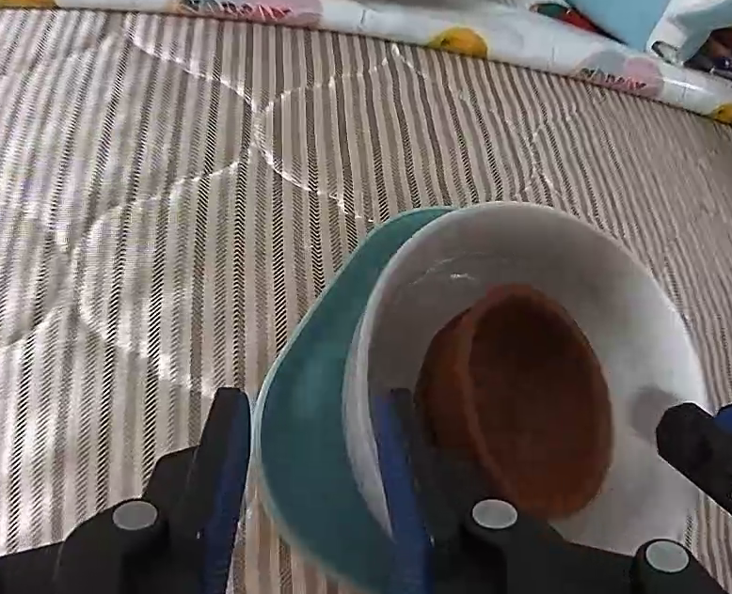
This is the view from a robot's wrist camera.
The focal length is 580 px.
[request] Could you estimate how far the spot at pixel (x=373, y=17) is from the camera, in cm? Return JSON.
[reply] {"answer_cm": 29.2}
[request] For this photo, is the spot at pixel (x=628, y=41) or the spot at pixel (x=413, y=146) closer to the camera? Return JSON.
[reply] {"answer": "spot at pixel (x=413, y=146)"}
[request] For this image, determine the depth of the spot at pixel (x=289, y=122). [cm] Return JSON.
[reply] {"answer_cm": 26.4}
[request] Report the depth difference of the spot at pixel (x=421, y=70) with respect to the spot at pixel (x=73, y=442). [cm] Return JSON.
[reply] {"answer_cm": 13.0}
